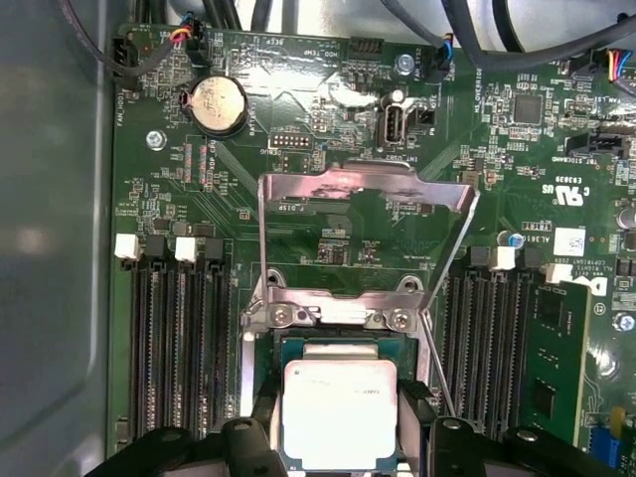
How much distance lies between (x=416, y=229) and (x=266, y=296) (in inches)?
2.60

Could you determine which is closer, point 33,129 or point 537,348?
point 33,129

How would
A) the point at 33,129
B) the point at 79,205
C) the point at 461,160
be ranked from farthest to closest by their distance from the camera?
the point at 461,160 → the point at 79,205 → the point at 33,129

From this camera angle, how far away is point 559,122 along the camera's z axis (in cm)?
16.1

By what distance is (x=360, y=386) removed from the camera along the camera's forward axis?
5.79 inches

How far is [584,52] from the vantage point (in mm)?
153

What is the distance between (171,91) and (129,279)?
0.075m

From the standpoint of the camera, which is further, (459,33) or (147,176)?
(147,176)

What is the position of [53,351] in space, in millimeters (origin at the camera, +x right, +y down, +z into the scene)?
(-84, 34, 125)

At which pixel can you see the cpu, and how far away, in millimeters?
(341, 425), 148 millimeters

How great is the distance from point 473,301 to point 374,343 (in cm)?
4.5

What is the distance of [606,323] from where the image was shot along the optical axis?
6.58 inches

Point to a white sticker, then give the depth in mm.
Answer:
[569, 240], 164 mm

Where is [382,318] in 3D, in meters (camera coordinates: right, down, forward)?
(0.026, 0.029, 0.156)

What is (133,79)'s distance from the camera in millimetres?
148

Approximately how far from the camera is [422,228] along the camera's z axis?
0.160m

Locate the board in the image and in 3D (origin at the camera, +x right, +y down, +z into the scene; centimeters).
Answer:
(298, 89), at (-0.7, -6.1, 15.5)

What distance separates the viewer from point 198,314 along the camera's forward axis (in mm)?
155

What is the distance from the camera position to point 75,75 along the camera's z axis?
0.424ft

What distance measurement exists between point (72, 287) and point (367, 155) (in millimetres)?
118
